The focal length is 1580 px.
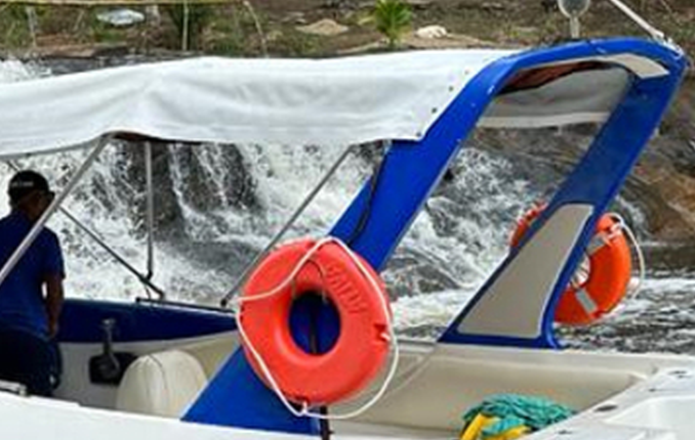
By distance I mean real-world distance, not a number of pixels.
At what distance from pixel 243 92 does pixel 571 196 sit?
179cm

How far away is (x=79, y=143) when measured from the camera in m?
5.06

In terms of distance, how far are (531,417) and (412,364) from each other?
109cm

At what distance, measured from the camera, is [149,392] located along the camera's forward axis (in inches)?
233

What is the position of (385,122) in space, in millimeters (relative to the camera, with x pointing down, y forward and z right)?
(-281, 4621, 107)

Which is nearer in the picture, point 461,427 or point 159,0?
point 461,427

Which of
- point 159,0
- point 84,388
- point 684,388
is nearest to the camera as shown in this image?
point 684,388

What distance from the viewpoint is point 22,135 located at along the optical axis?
16.9 feet

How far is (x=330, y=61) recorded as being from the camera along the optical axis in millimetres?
5119

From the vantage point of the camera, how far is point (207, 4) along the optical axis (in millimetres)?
22612

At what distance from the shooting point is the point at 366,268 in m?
4.42

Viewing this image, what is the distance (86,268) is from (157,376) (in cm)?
739

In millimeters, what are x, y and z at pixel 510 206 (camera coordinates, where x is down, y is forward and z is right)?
(-144, 17685, 1768)

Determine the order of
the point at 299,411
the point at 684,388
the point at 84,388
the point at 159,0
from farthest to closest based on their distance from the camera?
the point at 159,0 → the point at 84,388 → the point at 684,388 → the point at 299,411

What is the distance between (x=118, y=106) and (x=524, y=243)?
2.01m

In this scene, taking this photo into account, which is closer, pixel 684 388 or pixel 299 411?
pixel 299 411

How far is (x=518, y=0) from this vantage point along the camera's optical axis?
28949 millimetres

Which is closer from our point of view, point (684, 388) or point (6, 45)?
point (684, 388)

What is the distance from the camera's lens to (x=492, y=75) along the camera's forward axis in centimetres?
468

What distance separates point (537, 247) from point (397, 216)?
183 centimetres

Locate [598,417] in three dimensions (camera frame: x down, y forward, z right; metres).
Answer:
(0.65, 5.32, 0.82)

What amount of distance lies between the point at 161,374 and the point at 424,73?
1.86 metres

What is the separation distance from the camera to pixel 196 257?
14.3 meters
